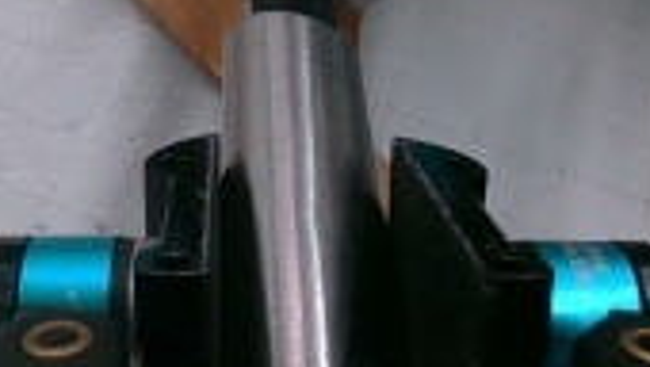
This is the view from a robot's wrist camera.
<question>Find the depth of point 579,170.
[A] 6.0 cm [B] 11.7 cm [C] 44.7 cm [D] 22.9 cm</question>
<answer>[D]</answer>
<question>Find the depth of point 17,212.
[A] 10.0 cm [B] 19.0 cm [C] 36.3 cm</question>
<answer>[B]</answer>
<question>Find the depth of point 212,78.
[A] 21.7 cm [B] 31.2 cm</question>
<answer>[A]</answer>
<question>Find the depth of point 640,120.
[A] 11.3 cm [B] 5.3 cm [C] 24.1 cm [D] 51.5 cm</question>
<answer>[C]</answer>
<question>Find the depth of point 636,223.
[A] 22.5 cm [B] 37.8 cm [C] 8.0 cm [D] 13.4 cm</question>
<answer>[A]</answer>
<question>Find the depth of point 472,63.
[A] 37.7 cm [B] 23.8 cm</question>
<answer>[B]</answer>
